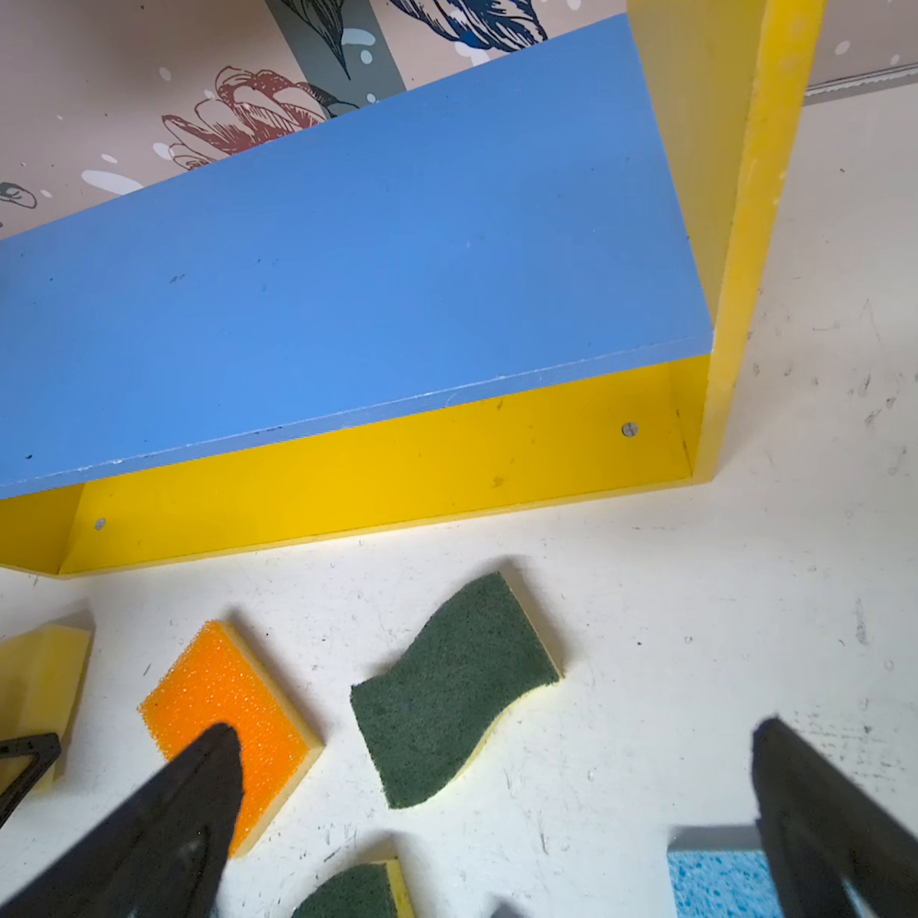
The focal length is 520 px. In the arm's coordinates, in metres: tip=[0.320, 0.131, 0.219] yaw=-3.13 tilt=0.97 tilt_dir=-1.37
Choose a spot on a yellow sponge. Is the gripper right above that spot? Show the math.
Yellow sponge: at (31, 667)
Going straight down, the gripper lands at: (596, 738)
Error right in the image ≈ -0.387 m
Error up in the image ≈ 0.042 m
Image right, in the arm's axes = (cos(yaw), sin(yaw)) = (cos(-3.13), sin(-3.13)) = (-1.000, -0.012)
Image up, in the arm's axes = (-sin(yaw), cos(yaw)) = (0.012, -1.000)
Move = error right · image right + error up · image up = -0.387 · (-1.000, -0.012) + 0.042 · (0.012, -1.000) = (0.388, -0.037) m
New position = tip + move = (0.320, 0.131) + (0.388, -0.037) = (0.708, 0.094) m
Length of the move = √(0.388² + (-0.037)²) = 0.390 m
Lined up (within 0.02 m)? 0.390 ≥ 0.02, so no
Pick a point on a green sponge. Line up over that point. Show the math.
Green sponge: at (429, 709)
Going straight down, the gripper lands at: (596, 738)
Error right in the image ≈ -0.087 m
Error up in the image ≈ 0.013 m
Image right, in the arm's axes = (cos(yaw), sin(yaw)) = (cos(-3.13), sin(-3.13)) = (-1.000, -0.012)
Image up, in the arm's axes = (-sin(yaw), cos(yaw)) = (0.012, -1.000)
Move = error right · image right + error up · image up = -0.087 · (-1.000, -0.012) + 0.013 · (0.012, -1.000) = (0.087, -0.012) m
New position = tip + move = (0.320, 0.131) + (0.087, -0.012) = (0.407, 0.119) m
Length of the move = √(0.087² + (-0.012)²) = 0.088 m
Lined up to begin with (within 0.02 m)? 0.088 ≥ 0.02, so no
